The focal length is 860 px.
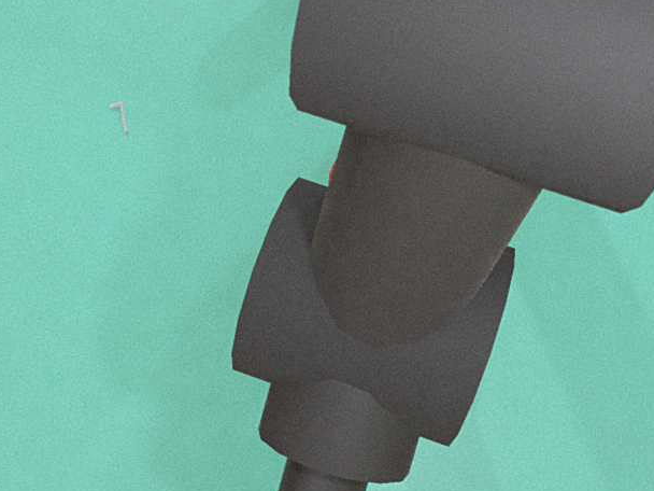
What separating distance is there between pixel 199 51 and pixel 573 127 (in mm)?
695

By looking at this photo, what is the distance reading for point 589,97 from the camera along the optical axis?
8.53 inches

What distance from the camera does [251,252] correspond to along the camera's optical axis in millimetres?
815

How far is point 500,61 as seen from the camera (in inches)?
8.57

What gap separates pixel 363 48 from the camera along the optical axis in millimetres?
226

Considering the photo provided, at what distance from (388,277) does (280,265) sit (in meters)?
0.061

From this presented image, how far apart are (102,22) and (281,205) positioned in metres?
0.586

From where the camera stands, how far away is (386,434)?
37.4 centimetres

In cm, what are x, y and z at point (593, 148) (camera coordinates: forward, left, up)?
(22.5, -6.9, 2.5)

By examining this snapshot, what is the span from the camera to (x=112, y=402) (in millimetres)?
781

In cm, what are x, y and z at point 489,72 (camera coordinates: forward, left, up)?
(22.0, -4.2, 4.4)

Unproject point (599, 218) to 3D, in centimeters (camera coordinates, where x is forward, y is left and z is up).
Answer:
(82.0, -25.9, 2.6)

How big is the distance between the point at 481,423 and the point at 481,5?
0.610 meters

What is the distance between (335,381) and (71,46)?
24.59 inches

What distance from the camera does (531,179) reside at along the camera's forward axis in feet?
0.832

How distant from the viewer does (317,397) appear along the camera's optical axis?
1.221ft

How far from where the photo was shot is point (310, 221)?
0.370 metres
